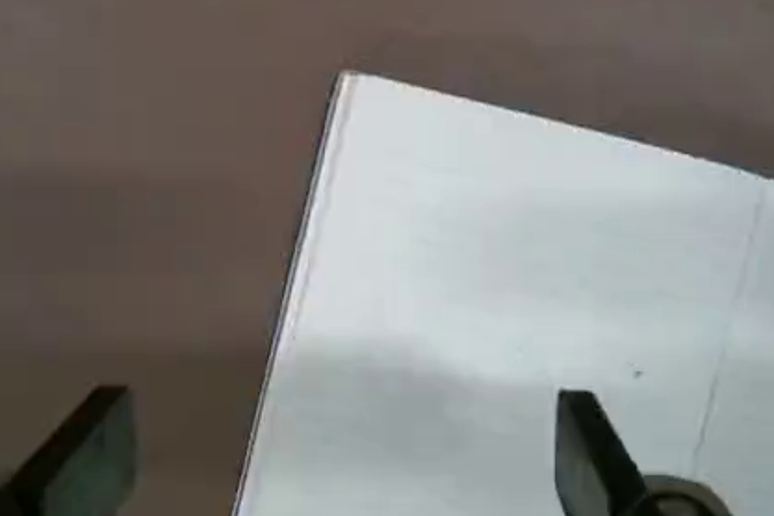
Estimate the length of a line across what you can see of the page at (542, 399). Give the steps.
Real size ≈ 14.2 cm
Opposite edges: (279, 334), (699, 438)
Apparent size = √((699 - 279)² + (438 - 334)²) = 433 px
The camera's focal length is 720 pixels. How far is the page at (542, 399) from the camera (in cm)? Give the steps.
Depth = focal length × real size / apparent size = 720 × 14.2 / 433 = 23.6 cm
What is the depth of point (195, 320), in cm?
23.4
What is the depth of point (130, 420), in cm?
14.0
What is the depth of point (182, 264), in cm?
23.4
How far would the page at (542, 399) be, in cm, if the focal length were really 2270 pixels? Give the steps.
Depth = focal length × real size / apparent size = 2270 × 14.2 / 433 = 74.4 cm
